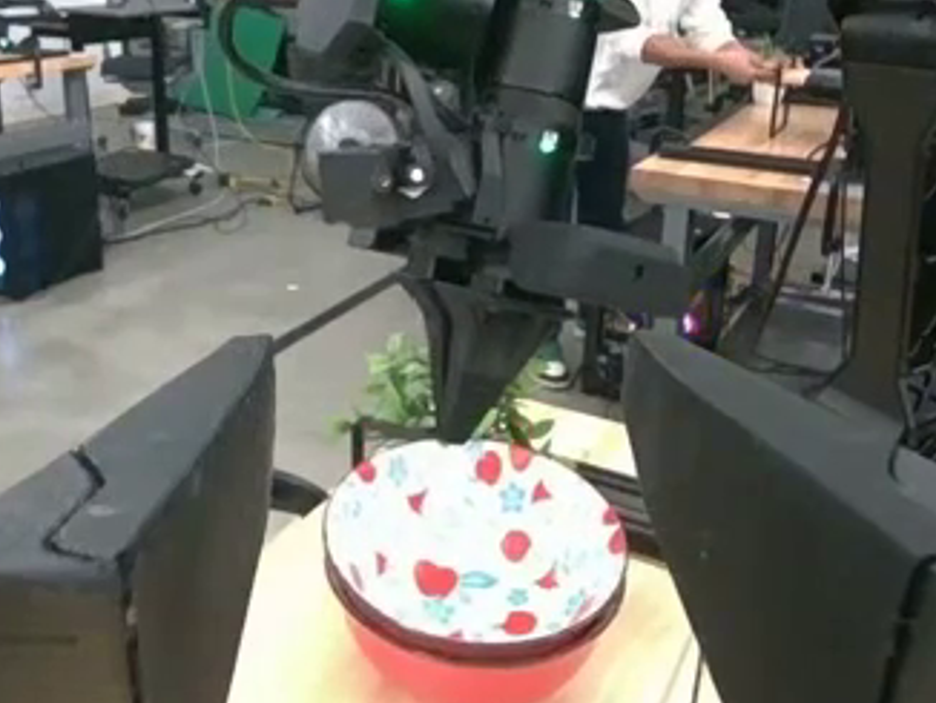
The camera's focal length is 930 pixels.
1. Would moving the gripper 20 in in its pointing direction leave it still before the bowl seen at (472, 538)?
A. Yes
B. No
B. No
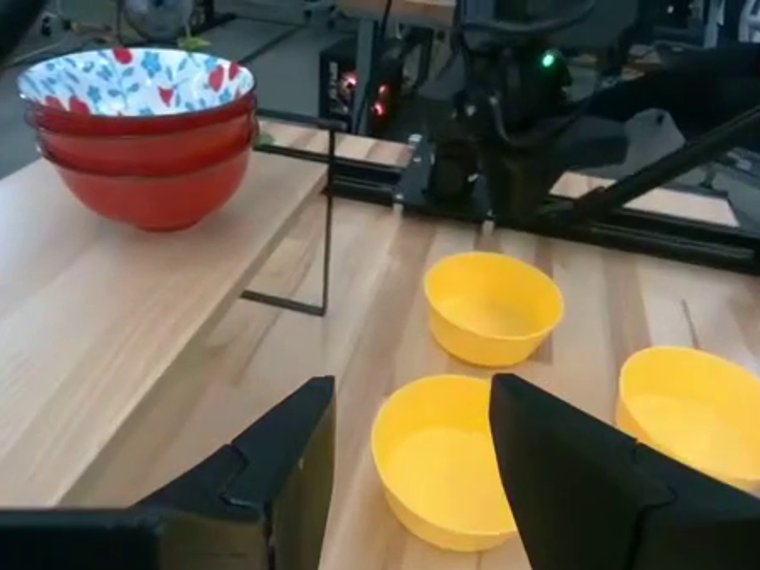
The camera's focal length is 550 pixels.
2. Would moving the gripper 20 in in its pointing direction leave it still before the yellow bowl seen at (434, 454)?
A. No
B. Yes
A. No
